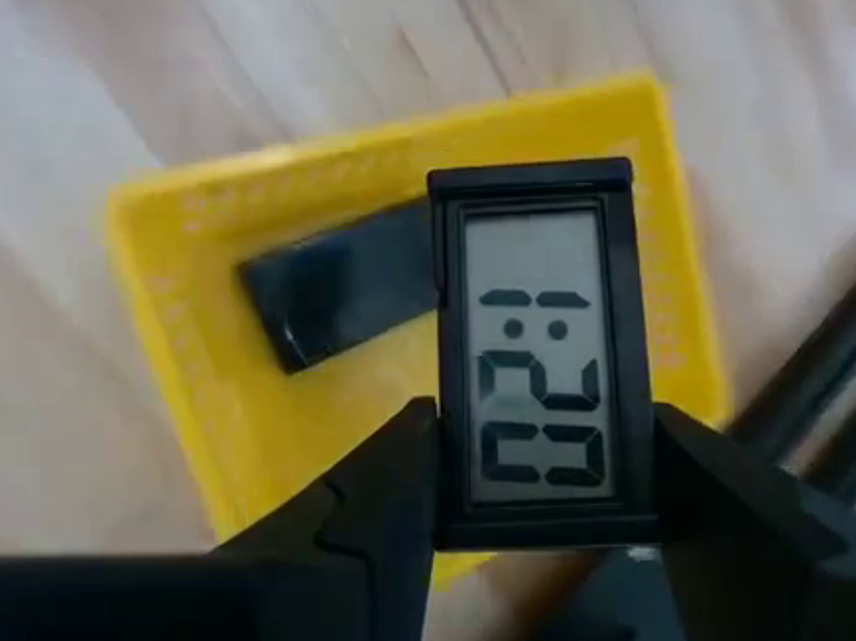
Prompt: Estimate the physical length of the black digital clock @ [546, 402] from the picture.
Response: I'd guess 2.2in.

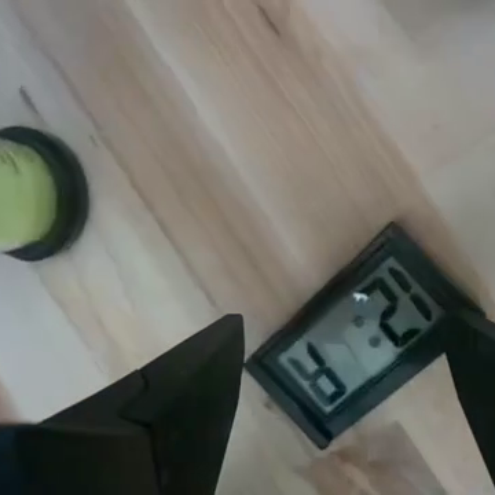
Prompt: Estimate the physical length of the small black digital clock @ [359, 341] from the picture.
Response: I'd guess 2.5in.

